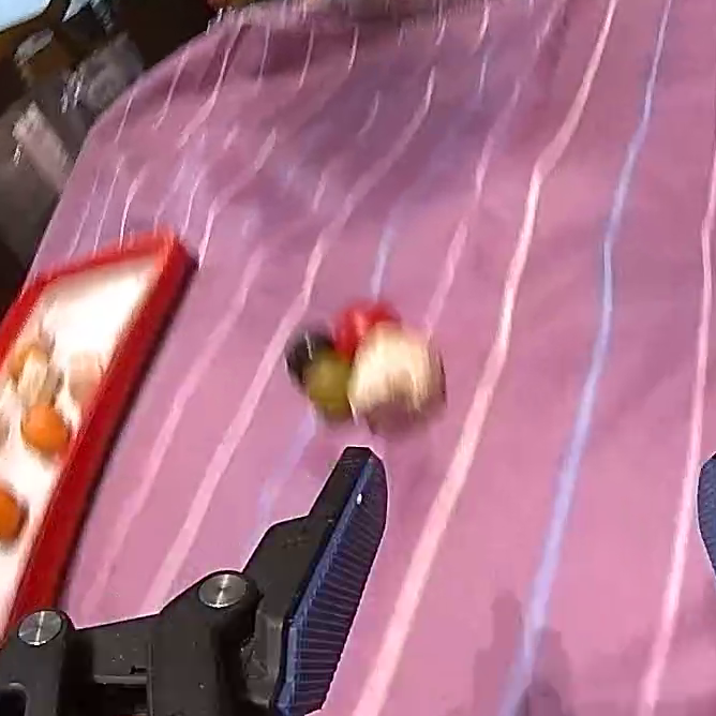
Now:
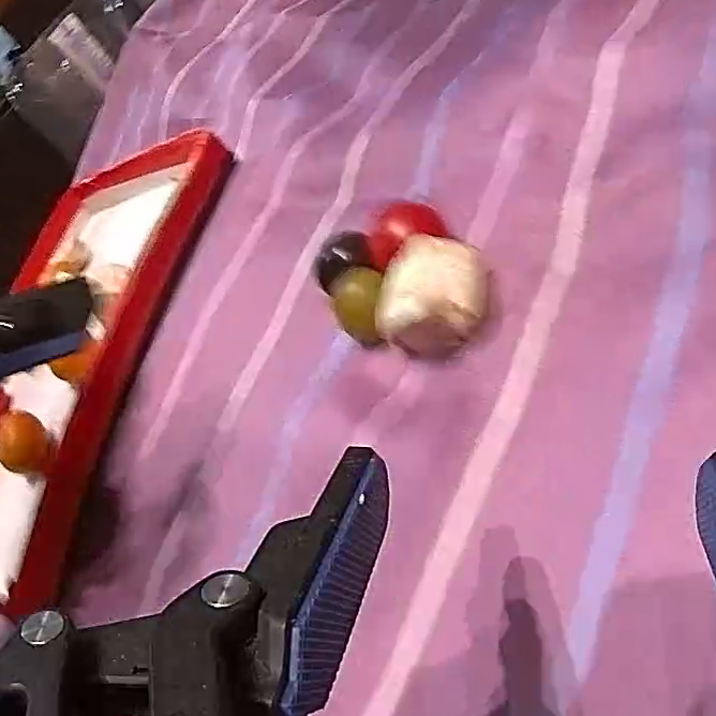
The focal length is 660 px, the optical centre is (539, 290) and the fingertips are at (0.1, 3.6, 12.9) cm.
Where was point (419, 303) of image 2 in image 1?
[384, 380]
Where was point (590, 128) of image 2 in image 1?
[520, 242]
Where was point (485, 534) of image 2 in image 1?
[441, 581]
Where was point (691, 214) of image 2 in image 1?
[606, 314]
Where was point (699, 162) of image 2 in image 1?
[612, 270]
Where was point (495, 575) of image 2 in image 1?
[453, 616]
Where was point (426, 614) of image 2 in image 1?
[393, 650]
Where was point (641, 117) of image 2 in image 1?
[563, 233]
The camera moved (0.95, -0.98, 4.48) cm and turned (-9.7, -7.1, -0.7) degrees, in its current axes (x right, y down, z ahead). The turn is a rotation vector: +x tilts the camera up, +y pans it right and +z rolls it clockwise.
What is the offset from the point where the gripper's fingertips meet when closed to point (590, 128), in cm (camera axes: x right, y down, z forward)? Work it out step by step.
Match in image 1: (520, 242)
Lens distortion: small
Without the rotation = (520, 242) rotated by (9.7, 7.1, 0.7) degrees = (604, 127)
Parallax in x = 604 − 590 = 14 px
Pixels from centre = 604 − 539 = 65 px
Depth = (focal length × move right − pixels from centre × move ahead) ÷ parallax = (660 × 0.95 − 65 × 4.48) ÷ 14 = (627 − 291.2) ÷ 14 = 335.8 ÷ 14 = 24.0 cm
Right of the camera ≈ 1.9 cm
Down from the camera ≈ -6.1 cm
From the fingertips = (right, down, depth) − fingertips = (1.9, -6.1, 24.0) − (0.1, 3.6, 12.9) = (1.8, -9.7, 11.1) cm
Would closing now pinch that exact spot? no
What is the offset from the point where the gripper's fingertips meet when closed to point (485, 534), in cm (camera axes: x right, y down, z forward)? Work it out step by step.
Match in image 1: (441, 581)
Lens distortion: too large to triangulate
Estimated depth ≈ 17.8 cm
Right of the camera ≈ -1.5 cm
Down from the camera ≈ 6.9 cm
From the fingertips = (right, down, depth) − fingertips = (-1.5, 6.9, 17.8) − (0.1, 3.6, 12.9) = (-1.6, 3.3, 4.9) cm
Would closing now pinch that exact spot? no
